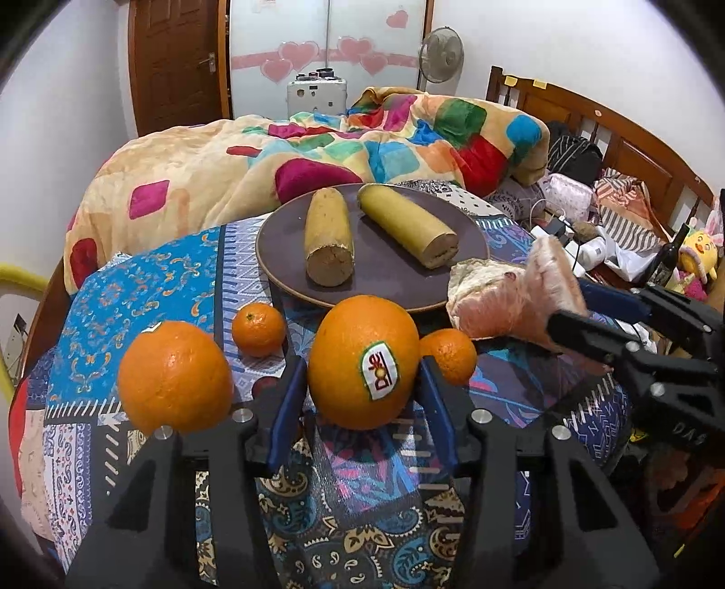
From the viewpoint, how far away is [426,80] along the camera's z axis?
151.5 cm

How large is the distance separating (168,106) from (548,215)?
2.801 meters

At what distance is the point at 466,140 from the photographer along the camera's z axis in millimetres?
603

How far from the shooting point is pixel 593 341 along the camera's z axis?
9.5cm

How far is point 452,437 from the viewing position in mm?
69

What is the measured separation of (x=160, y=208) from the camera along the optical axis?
38.3cm

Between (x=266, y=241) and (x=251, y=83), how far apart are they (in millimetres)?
1935

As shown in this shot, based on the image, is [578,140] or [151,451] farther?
[578,140]

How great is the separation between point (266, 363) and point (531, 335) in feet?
0.555

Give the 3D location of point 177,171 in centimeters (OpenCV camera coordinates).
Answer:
(-37.4, -24.2, 43.2)

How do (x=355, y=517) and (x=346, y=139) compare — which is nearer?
(x=355, y=517)

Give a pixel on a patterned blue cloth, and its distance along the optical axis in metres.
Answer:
(150, 281), 0.205 metres

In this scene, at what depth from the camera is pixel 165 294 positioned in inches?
7.70

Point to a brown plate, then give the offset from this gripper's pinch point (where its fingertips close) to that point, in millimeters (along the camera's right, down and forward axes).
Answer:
(394, 281), offset (23, -42, 72)

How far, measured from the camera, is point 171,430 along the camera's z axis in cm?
6.1

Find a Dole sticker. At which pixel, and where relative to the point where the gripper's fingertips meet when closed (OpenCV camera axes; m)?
(380,371), offset (0.007, -0.006, -0.032)

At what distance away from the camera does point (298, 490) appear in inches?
4.10

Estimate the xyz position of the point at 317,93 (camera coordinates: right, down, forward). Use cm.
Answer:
(-27.0, -116.7, 131.8)

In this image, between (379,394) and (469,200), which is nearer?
(379,394)

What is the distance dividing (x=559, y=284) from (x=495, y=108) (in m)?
0.663

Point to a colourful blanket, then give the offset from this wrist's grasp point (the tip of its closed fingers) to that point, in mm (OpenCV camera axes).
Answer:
[316,150], offset (-101, -342, 414)
